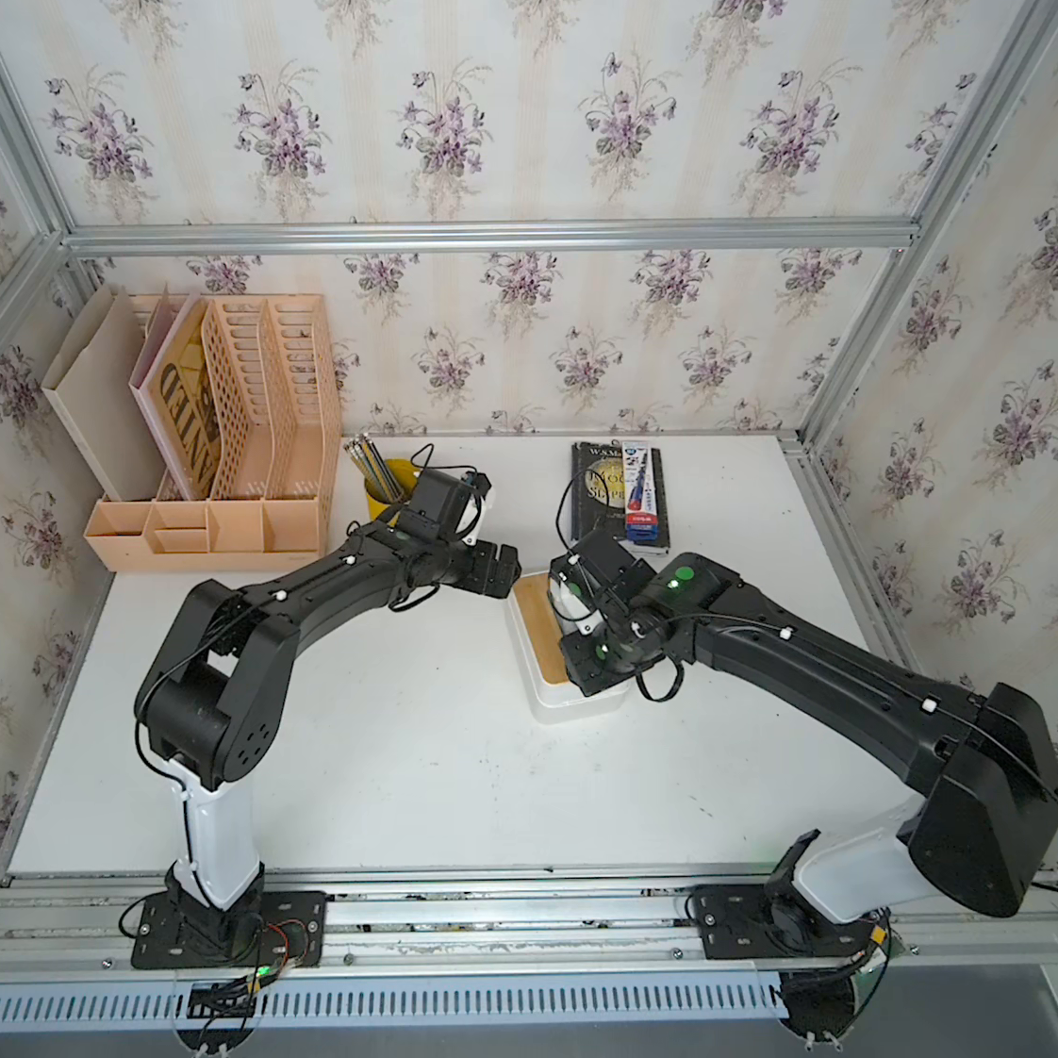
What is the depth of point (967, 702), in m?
0.449
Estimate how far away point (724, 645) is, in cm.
53.0
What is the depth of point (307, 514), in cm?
101.7
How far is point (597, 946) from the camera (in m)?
0.736
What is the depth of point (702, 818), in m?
0.830
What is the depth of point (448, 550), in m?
0.803
